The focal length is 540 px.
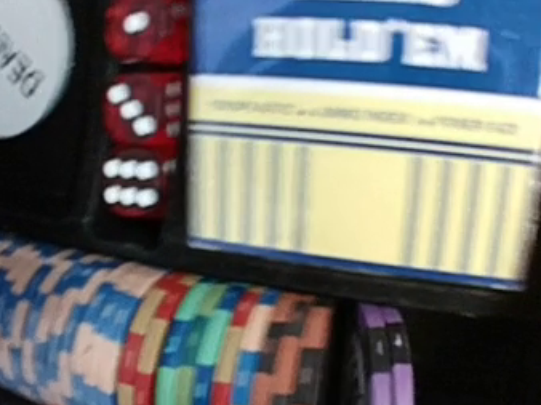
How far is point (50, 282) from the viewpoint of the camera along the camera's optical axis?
107mm

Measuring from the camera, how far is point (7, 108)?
0.137 metres

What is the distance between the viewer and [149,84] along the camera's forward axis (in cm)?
10.9

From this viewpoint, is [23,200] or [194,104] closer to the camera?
[194,104]

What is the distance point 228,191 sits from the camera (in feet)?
0.335

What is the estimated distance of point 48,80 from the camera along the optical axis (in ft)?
0.431

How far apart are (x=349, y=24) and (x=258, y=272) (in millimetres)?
50

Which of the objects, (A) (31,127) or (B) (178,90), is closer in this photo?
(B) (178,90)

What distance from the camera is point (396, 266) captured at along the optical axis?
0.095 meters

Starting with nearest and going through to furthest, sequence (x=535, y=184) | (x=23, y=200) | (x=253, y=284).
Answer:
(x=535, y=184) → (x=253, y=284) → (x=23, y=200)

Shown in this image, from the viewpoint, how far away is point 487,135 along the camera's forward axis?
85 millimetres

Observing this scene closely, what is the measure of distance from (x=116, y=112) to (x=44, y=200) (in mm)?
39

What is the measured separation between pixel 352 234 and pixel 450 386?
0.047 m

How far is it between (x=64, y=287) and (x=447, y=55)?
0.283 feet

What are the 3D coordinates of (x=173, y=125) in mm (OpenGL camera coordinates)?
(-21, 16, -112)

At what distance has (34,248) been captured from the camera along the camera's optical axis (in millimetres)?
119

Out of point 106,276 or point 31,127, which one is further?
point 31,127

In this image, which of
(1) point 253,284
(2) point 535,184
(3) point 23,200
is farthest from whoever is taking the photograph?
(3) point 23,200

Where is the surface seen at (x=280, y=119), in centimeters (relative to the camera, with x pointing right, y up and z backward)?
(0.2, 1.5, -9.6)

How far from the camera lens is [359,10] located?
87mm

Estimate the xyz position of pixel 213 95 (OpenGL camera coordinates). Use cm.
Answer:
(-1.1, 2.0, -9.9)

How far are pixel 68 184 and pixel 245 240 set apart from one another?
0.063 meters
